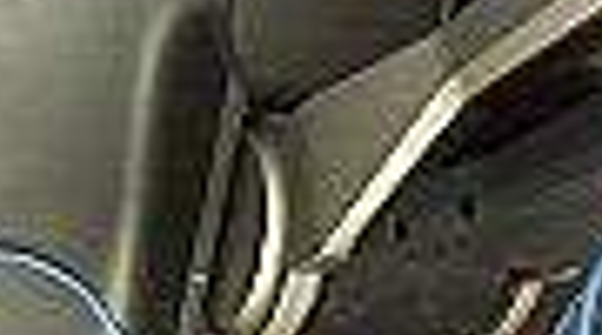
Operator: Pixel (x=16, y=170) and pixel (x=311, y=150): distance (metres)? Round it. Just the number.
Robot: 0.15
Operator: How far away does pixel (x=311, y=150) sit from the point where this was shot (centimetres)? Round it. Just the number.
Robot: 27
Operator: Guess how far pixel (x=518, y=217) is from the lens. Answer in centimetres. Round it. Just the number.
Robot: 22
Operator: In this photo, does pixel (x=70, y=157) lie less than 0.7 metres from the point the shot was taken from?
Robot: yes
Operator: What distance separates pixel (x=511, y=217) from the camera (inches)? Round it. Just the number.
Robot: 9
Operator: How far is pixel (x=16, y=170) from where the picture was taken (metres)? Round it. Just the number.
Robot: 0.29
